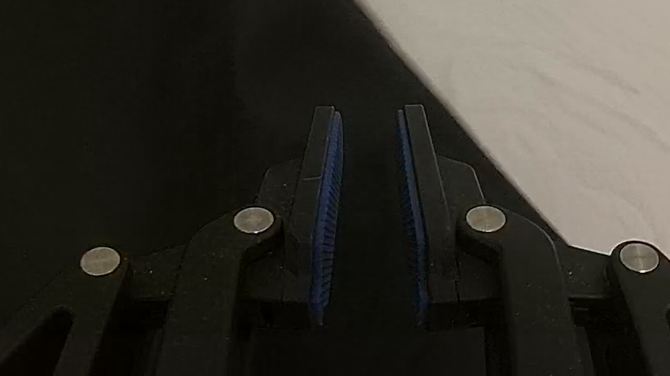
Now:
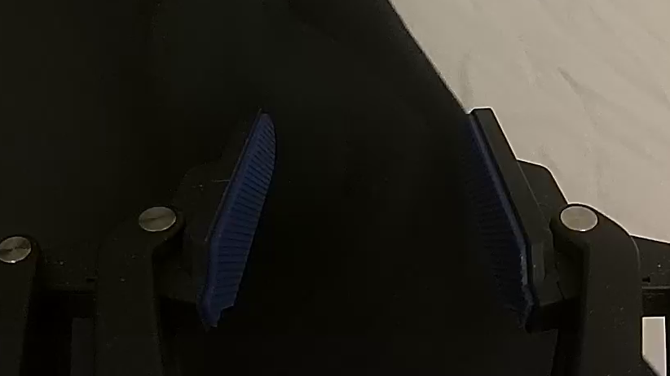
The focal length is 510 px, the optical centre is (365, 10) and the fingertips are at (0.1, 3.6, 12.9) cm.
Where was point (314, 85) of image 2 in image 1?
[323, 102]
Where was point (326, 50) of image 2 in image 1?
[331, 72]
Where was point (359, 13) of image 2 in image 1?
[355, 37]
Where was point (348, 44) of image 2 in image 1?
[348, 63]
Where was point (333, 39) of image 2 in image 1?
[336, 62]
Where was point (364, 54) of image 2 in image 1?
[362, 69]
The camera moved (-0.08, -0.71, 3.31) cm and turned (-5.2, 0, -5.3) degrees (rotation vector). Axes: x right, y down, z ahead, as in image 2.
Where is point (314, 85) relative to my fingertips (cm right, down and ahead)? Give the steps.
Match in image 1: (323, 102)
Lens distortion: small
Without the rotation = (323, 102) rotated by (5.2, 0, 5.3) degrees = (317, 51)
Shift in y = 51 − 85 = -34 px
Pixels from centre = 51 − 10 = 41 px
Depth = (focal length × move down − pixels from centre × move ahead) / shift = (510 × (-0.71) − 41 × 3.31) / (-34) = (-362.1 − 135.71) / (-34) = -497.81 / (-34) = 14.6 cm
Right of the camera = (x − centre x) × depth / focal length = (314 − 365) × 14.6 / 510 = -1.5 cm
Down from the camera = (y − centre y) × depth / focal length = (85 − 10) × 14.6 / 510 = 2.1 cm
From the fingertips = (right, down, depth) − fingertips = (-1.5, 2.1, 14.6) − (0.1, 3.6, 12.9) = (-1.6, -1.5, 1.7) cm
Is that point where the fingertips would close? no
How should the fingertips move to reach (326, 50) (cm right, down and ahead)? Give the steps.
Match in image 1: (331, 72)
Lens distortion: small
Without the rotation = (331, 72) rotated by (5.2, 0, 5.3) degrees = (328, 22)
Shift in y = 22 − 50 = -28 px
Pixels from centre = 22 − 10 = 12 px
Depth = (focal length × move down − pixels from centre × move ahead) / shift = (510 × (-0.71) − 12 × 3.31) / (-28) = (-362.1 − 39.72) / (-28) = -401.82 / (-28) = 14.4 cm
Right of the camera = (x − centre x) × depth / focal length = (326 − 365) × 14.4 / 510 = -1.1 cm
Down from the camera = (y − centre y) × depth / focal length = (50 − 10) × 14.4 / 510 = 1.1 cm
From the fingertips = (right, down, depth) − fingertips = (-1.1, 1.1, 14.4) − (0.1, 3.6, 12.9) = (-1.2, -2.5, 1.5) cm
Is that point where the fingertips would close? no
